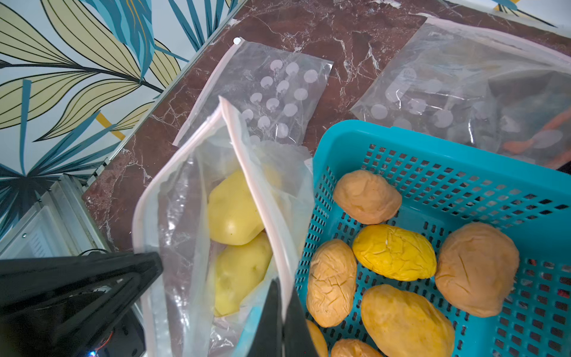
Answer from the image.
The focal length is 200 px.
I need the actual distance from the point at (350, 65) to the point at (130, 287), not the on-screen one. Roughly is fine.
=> 16 in
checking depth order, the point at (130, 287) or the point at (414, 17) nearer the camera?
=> the point at (130, 287)
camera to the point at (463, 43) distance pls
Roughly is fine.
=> 12 in
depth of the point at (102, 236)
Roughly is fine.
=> 15 in
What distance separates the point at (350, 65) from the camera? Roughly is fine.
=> 14 in
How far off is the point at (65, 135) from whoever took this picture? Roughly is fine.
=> 17 in
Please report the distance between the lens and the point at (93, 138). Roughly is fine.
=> 18 in
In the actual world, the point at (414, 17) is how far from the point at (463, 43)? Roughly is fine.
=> 4 in
